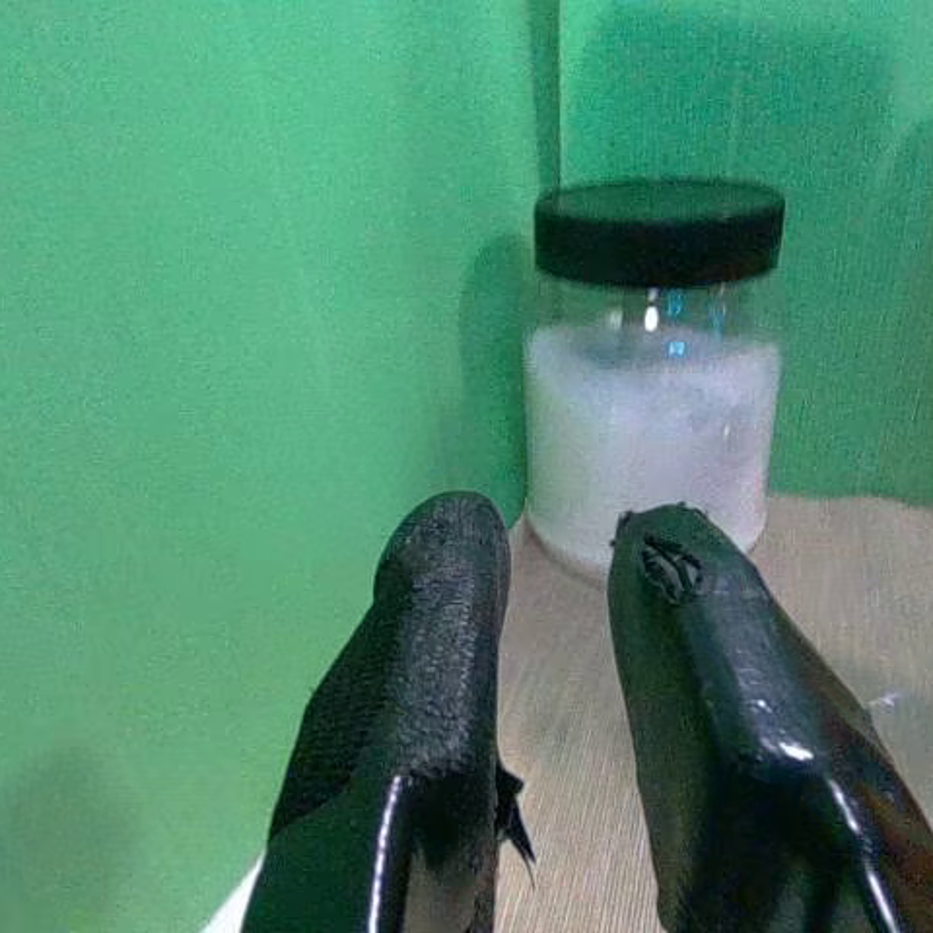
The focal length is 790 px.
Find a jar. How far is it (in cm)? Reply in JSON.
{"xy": [652, 341], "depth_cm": 30.1}
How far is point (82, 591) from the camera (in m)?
0.175
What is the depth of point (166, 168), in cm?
18.3
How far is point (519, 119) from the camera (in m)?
0.355
